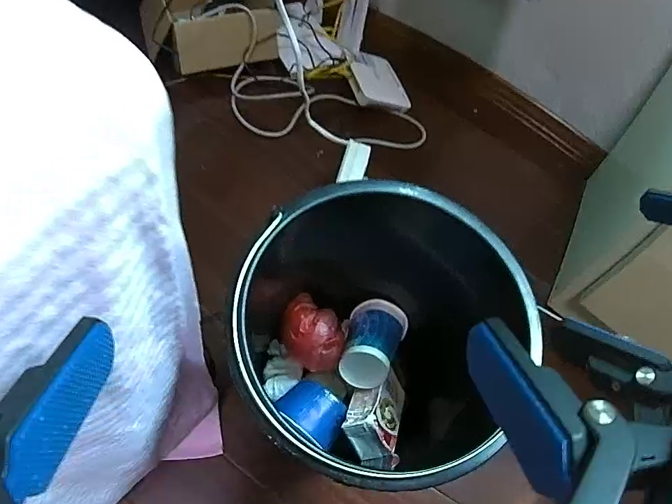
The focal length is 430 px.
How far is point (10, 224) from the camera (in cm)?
9.5
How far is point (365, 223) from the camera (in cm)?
38.5
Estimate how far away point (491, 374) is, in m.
0.093
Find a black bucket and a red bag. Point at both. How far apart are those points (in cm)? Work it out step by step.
Black bucket: pixel (354, 241), depth ≈ 40.8 cm
Red bag: pixel (312, 335), depth ≈ 42.2 cm
Difference across the image ≈ 10.6 cm
Depth difference = 42.2 - 40.8 = 1.4 cm
Total distance = sqrt(difference across the image^2 + depth difference^2) = sqrt(10.6^2 + 1.4^2) = 10.7 cm
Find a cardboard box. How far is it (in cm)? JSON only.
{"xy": [212, 44], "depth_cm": 74.3}
